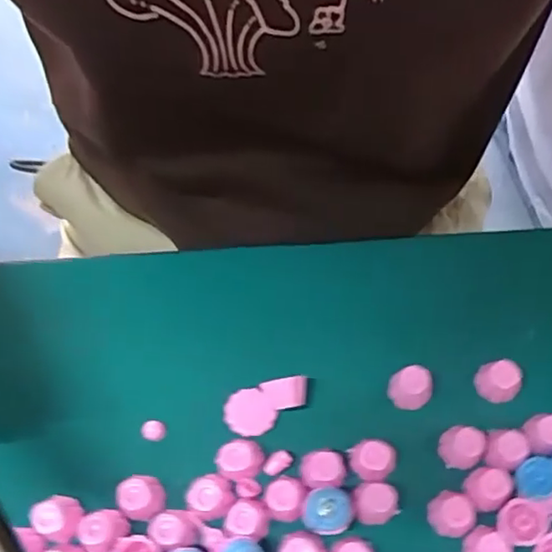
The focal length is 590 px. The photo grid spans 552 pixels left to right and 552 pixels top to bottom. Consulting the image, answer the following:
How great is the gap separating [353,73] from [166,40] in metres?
0.080

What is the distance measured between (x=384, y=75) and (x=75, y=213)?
239mm

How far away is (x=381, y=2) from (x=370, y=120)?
95 millimetres

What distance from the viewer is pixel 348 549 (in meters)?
0.238

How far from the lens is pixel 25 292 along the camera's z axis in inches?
11.41

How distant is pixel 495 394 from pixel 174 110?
0.213 m

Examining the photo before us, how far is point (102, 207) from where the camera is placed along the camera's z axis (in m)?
0.420

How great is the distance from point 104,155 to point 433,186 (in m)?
0.202

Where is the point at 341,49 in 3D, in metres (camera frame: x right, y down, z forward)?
(0.028, -0.089, 0.267)

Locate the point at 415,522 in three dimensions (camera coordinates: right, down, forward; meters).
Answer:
(0.064, 0.112, 0.250)

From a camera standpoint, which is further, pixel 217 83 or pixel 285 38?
pixel 217 83

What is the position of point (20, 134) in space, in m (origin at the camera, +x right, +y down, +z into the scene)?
(-0.506, -0.264, 1.319)

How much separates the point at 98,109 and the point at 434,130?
18.0 centimetres

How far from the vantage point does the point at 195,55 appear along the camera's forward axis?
27.4 cm

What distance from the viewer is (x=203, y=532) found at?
254mm

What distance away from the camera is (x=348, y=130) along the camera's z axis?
0.344m

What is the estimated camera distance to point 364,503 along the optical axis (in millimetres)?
247

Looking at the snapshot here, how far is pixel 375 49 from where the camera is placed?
0.269m

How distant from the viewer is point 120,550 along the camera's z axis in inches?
9.53
